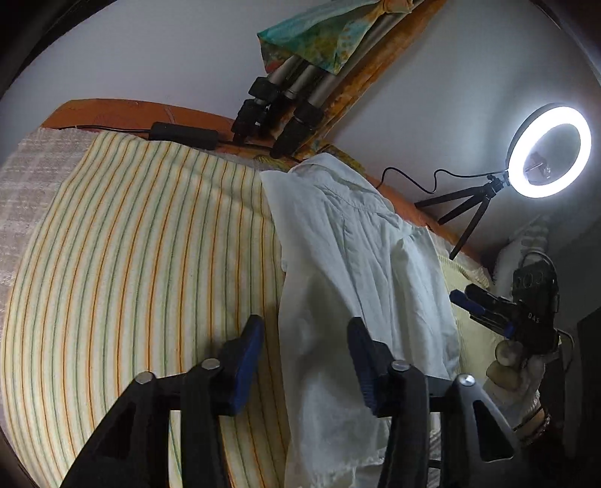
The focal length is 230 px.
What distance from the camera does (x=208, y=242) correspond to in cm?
13.8

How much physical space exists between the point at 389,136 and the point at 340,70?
0.17 metres

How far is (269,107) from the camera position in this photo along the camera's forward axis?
19.8cm

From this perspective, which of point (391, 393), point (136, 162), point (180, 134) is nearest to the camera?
point (391, 393)

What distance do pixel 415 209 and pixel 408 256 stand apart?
0.815ft

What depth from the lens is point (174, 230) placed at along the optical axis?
128 millimetres

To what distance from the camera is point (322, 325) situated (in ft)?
0.38

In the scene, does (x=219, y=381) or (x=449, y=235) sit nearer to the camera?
(x=219, y=381)

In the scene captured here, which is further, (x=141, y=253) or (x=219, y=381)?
(x=141, y=253)

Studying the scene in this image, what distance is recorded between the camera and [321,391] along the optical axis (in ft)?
0.34

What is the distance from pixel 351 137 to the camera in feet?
0.96

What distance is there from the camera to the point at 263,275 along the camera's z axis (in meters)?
0.15

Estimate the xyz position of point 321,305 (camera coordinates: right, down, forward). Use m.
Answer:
(0.009, 0.025, 0.120)

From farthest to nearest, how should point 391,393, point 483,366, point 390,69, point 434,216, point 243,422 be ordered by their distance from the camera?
point 434,216
point 483,366
point 390,69
point 243,422
point 391,393

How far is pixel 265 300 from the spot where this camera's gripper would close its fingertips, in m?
0.03

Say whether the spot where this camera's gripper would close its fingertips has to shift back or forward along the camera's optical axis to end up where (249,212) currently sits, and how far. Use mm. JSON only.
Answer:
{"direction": "forward", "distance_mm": 38}

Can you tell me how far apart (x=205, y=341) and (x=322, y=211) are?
11.7 cm

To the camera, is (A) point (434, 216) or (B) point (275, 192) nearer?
(B) point (275, 192)

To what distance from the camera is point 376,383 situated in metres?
0.07

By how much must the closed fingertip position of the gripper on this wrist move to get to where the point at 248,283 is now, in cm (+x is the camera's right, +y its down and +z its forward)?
(-3.5, -1.9, 1.1)

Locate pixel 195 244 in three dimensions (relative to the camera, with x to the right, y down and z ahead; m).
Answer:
(-0.068, -0.009, 0.132)

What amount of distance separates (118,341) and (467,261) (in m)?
0.67

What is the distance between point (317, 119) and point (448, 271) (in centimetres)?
33.6

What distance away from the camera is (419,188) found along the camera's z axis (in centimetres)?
39.3

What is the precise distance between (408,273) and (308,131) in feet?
0.59

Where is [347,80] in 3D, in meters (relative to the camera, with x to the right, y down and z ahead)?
(0.044, -0.180, 0.179)

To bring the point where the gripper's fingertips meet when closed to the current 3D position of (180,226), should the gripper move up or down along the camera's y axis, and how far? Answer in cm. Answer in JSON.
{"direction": "up", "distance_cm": 5.6}
